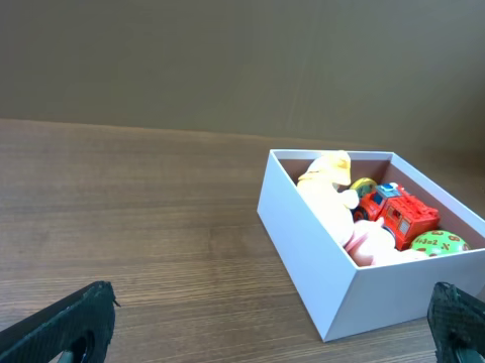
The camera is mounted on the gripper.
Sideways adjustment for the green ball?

16.8 cm to the right to line up with the green ball.

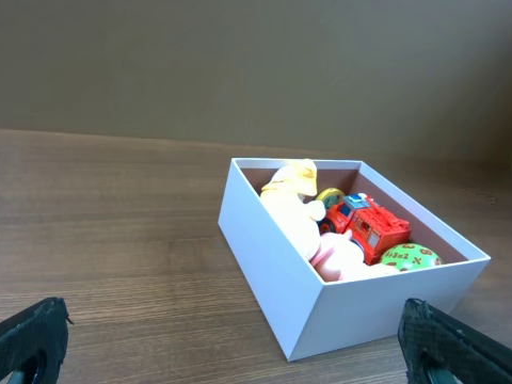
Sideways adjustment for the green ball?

16.8 cm to the right to line up with the green ball.

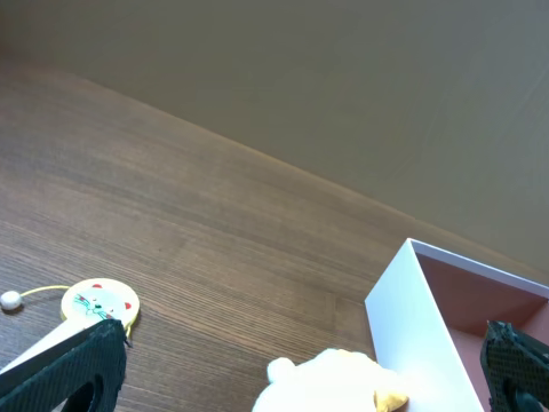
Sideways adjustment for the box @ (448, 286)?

14.8 cm to the right to line up with the box.

